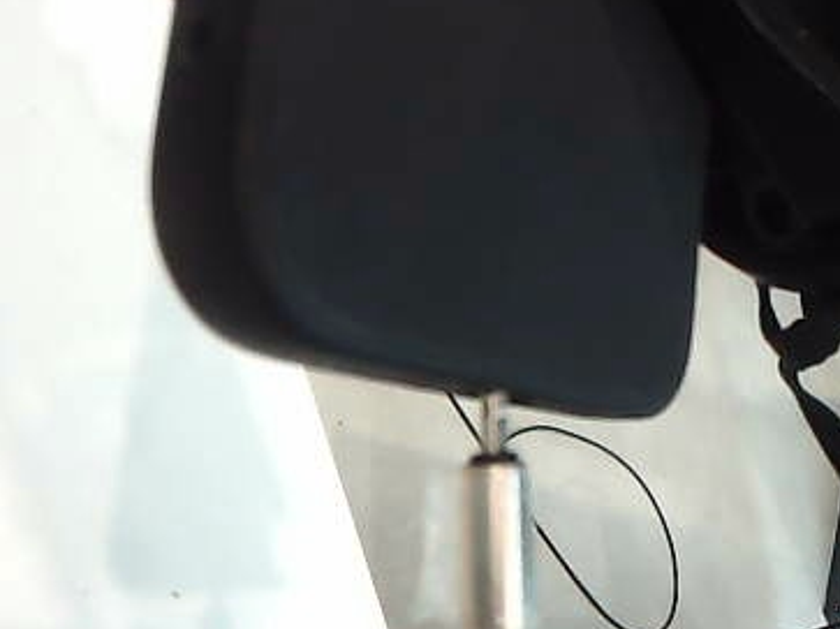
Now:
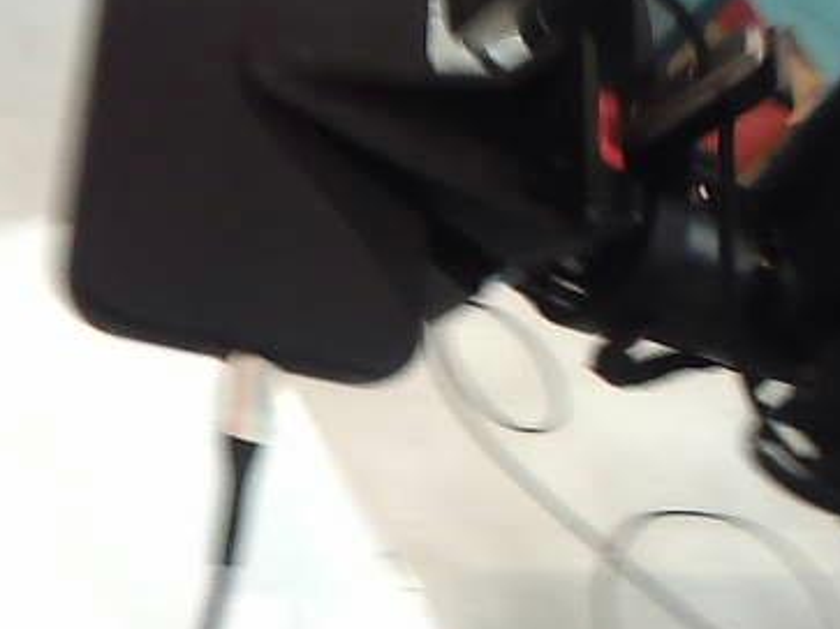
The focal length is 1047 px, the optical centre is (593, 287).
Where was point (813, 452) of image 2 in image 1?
out of view
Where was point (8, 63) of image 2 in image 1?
out of view
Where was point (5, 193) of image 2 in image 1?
out of view
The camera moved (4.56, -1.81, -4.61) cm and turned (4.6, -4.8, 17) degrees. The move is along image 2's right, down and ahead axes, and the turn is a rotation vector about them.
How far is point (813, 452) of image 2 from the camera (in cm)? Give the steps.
In image 1: out of view, so can't triangulate
Depth ~ 36.5 cm
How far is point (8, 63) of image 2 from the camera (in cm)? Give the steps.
In image 1: out of view, so can't triangulate
Depth ~ 147.5 cm
